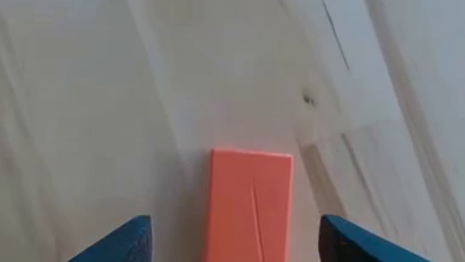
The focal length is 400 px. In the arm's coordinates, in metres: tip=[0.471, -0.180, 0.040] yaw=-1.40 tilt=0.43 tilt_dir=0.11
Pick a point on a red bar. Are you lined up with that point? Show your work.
Red bar: pixel (249, 236)
Spot straight below the gripper: (231, 222)
Offset right in the image ~ 0.006 m
Offset up in the image ~ -0.005 m
Image right, in the arm's axes = (cos(yaw), sin(yaw)) = (cos(-1.40), sin(-1.40)) = (0.170, -0.985)
Image up, in the arm's axes = (-sin(yaw), cos(yaw)) = (0.985, 0.170)
Move = offset right * image right + offset up * image up = 0.006 * (0.170, -0.985) + (-0.005) * (0.985, 0.170) = (-0.004, -0.007) m
Target = tip + move = (0.471, -0.180) + (-0.004, -0.007) = (0.467, -0.187) m
Distance to move = sqrt((-0.004)**2 + (-0.007)**2) = 0.008 m
Lined up (within 0.02 m)? 0.008 < 0.02, so yes
